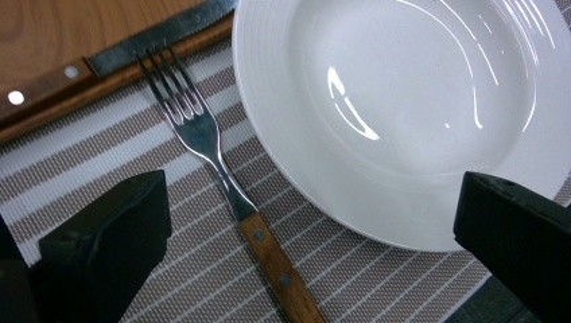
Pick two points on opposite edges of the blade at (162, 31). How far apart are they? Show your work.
Real size ≈ 1.3 cm
Edges: (158, 22), (168, 42)
Apparent size = √((168 − 158)² + (42 − 22)²) = 22 px
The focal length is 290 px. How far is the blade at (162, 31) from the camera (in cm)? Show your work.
Depth = focal length × real size ÷ apparent size = 290 × 1.3 ÷ 22 = 17.1 cm
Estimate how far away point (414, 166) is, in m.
0.18
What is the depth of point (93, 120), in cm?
16.0
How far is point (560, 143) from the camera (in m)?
0.17
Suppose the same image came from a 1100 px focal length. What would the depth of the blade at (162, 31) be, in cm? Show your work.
Depth = focal length × real size ÷ apparent size = 1100 × 1.3 ÷ 22 = 65.0 cm
